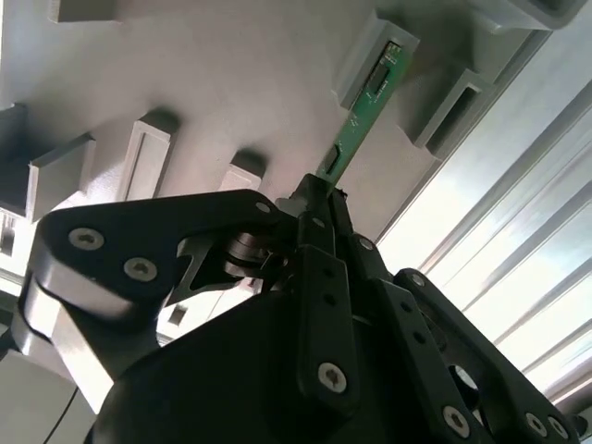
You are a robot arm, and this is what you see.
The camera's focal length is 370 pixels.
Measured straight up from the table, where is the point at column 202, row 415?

14 cm

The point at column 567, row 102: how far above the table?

0 cm

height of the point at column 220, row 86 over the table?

0 cm

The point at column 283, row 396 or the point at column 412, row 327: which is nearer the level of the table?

the point at column 412, row 327

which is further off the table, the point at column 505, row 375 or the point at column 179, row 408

the point at column 179, row 408

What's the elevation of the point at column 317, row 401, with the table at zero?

14 cm

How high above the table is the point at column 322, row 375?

13 cm

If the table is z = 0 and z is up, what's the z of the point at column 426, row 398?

13 cm

